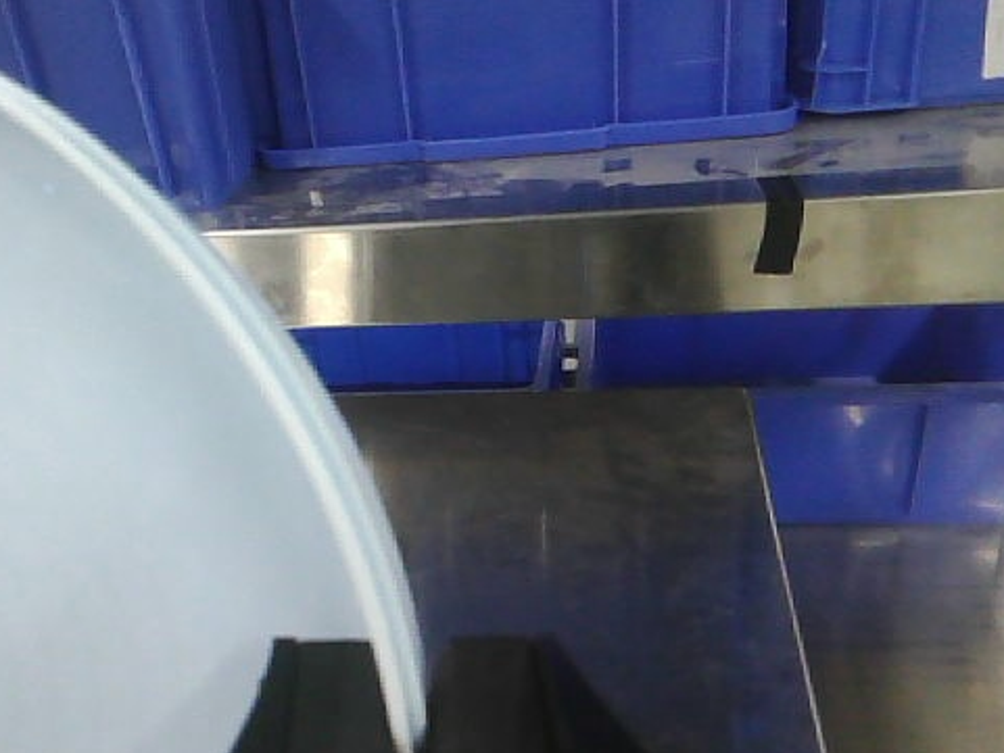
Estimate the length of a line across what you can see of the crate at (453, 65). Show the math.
Real size ≈ 33.5 cm
Endpoints: (272, 65), (783, 65)
Size in pixels = 783 − 272 = 511 px
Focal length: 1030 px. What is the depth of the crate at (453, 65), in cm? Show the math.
Distance from the camera = focal length × real size ÷ size in pixels = 1030 × 33.5 ÷ 511 = 67.5 cm
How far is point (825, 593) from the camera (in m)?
1.02
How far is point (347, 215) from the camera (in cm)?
57.3
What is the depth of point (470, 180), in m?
0.63
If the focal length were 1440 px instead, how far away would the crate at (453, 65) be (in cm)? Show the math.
Distance from the camera = focal length × real size ÷ size in pixels = 1440 × 33.5 ÷ 511 = 94.4 cm
